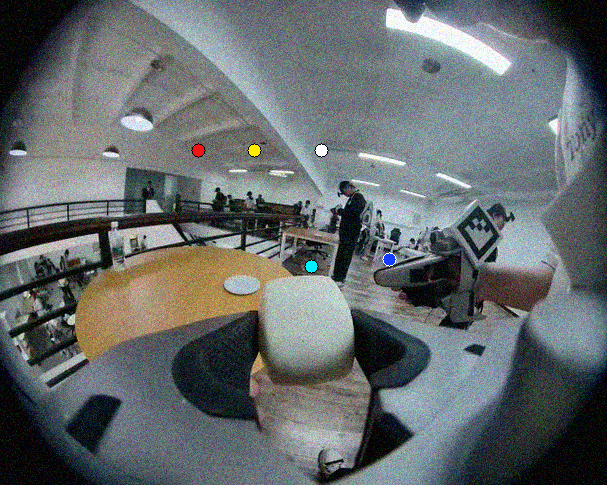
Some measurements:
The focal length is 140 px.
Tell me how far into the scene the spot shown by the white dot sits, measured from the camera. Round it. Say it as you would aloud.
four hundred seventy-two centimetres
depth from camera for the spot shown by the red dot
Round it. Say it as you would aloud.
five hundred twenty-eight centimetres
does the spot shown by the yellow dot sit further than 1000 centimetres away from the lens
no
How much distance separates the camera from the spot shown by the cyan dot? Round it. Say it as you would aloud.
three hundred fifteen centimetres
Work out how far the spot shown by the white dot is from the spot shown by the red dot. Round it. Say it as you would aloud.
five hundred eighty-six centimetres
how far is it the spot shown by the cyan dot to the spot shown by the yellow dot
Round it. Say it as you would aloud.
five hundred fifty-two centimetres
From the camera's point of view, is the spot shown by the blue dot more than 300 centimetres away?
yes
